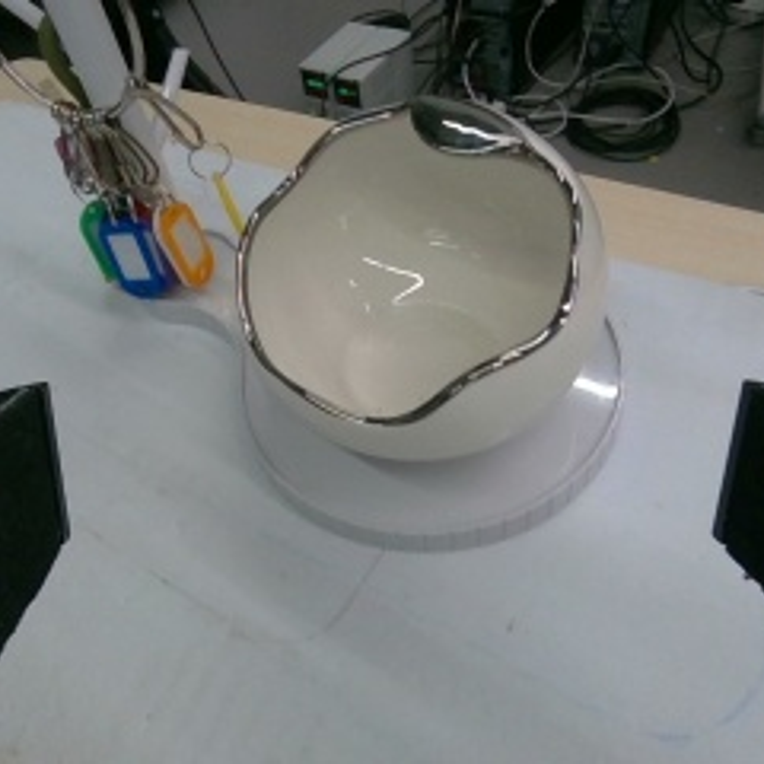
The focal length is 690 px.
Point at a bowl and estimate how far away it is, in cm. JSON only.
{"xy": [421, 281], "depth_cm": 30.6}
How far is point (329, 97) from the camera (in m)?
1.467
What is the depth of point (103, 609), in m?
0.278
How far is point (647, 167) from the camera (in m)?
1.326
